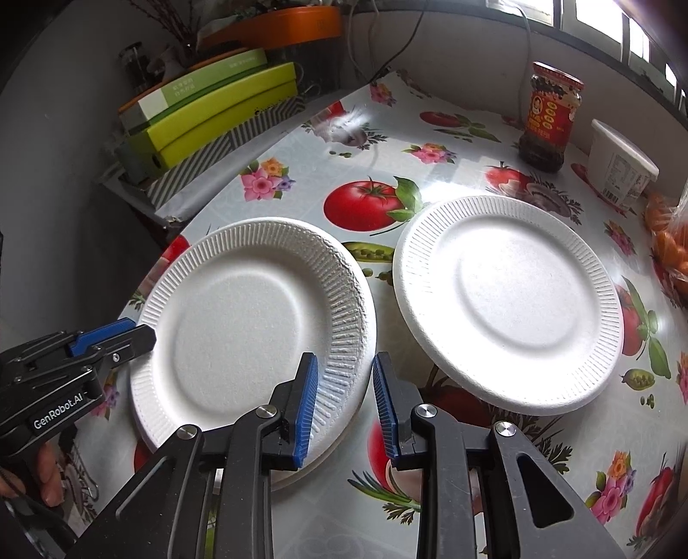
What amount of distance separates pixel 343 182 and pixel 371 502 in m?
0.25

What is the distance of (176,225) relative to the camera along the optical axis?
10.61 inches

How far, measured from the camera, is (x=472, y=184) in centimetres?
21.5

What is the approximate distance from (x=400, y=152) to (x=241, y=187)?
172mm

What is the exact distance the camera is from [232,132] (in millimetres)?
314

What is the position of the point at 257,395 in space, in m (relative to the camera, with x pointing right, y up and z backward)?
(-0.046, -0.056, -0.129)

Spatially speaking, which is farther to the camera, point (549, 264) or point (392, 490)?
point (549, 264)

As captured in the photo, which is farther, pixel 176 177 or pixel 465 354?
pixel 176 177

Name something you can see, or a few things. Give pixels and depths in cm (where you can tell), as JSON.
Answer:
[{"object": "white tub", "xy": [619, 172]}, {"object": "red-labelled jar", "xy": [548, 116]}, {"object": "single white paper plate", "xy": [508, 301], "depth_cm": 14.1}]

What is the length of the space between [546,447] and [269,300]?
0.19 metres

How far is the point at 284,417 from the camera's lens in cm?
7.6

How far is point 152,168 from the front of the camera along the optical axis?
0.30 meters

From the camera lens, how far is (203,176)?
1.000 feet

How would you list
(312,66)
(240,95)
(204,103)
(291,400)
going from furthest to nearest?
(312,66) → (240,95) → (204,103) → (291,400)

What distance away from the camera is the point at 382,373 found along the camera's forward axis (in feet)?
0.34

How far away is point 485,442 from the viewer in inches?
2.55

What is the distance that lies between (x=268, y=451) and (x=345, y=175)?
23.9cm

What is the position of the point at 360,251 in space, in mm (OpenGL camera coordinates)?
(12, 29, -184)
